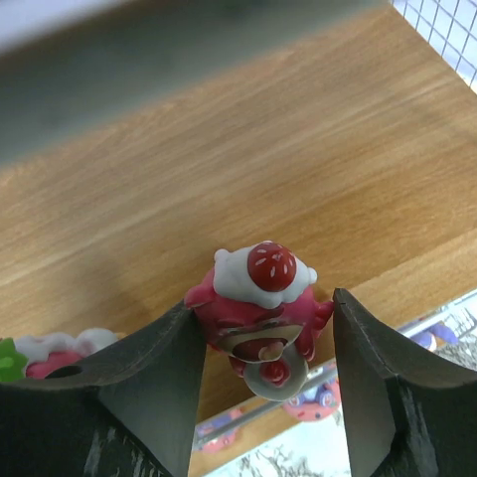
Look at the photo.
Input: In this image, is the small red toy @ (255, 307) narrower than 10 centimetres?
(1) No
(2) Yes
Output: 2
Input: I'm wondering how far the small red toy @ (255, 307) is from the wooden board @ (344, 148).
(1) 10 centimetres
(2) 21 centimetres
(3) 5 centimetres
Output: 1
